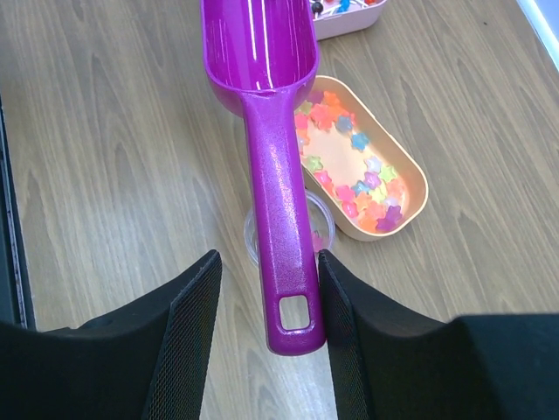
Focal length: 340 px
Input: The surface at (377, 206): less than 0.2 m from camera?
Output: No.
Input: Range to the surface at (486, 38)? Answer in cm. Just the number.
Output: 48.1
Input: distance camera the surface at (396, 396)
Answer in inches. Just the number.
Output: 2.3
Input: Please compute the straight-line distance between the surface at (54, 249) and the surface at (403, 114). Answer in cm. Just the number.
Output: 42.4
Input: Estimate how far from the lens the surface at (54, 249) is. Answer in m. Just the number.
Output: 0.342
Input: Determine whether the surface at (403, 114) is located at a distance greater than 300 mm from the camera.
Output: Yes.
